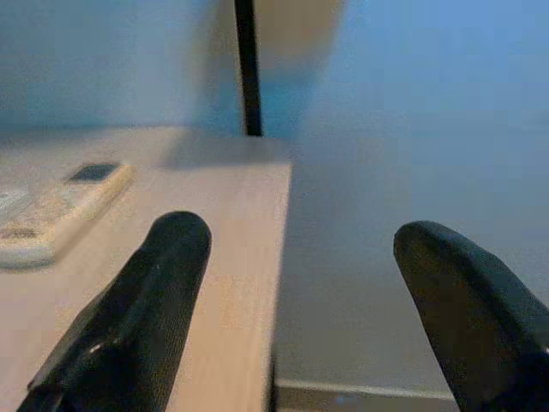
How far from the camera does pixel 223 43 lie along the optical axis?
16.42 inches

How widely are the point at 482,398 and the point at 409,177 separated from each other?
0.456 metres

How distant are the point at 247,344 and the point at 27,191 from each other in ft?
0.840

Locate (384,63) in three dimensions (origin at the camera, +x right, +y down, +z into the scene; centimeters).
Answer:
(12.4, -17.0, 40.8)

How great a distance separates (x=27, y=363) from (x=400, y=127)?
0.437 metres

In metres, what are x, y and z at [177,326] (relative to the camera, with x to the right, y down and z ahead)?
(-0.023, 0.026, 0.077)

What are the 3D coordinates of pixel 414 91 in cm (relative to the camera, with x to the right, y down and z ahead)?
(16.6, -14.3, 42.4)

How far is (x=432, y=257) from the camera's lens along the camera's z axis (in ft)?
0.274

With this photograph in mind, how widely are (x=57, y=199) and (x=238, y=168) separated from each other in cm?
16.0

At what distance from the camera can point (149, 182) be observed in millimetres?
330

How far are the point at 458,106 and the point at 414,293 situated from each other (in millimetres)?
413

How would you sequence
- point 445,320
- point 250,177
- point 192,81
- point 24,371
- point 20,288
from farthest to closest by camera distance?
1. point 192,81
2. point 250,177
3. point 20,288
4. point 24,371
5. point 445,320

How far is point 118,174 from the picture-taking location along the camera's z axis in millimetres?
322

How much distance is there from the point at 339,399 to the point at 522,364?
0.884 meters

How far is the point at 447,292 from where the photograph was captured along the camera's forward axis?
7.7 centimetres

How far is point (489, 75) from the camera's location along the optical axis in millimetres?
408

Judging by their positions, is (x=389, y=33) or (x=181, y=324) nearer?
(x=181, y=324)

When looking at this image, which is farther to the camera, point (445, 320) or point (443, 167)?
point (443, 167)

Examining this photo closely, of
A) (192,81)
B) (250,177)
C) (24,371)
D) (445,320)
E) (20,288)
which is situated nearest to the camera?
(445,320)

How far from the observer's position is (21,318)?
0.188 m

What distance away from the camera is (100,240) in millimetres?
246

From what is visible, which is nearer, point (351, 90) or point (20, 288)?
point (20, 288)

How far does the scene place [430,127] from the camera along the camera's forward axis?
1.475ft
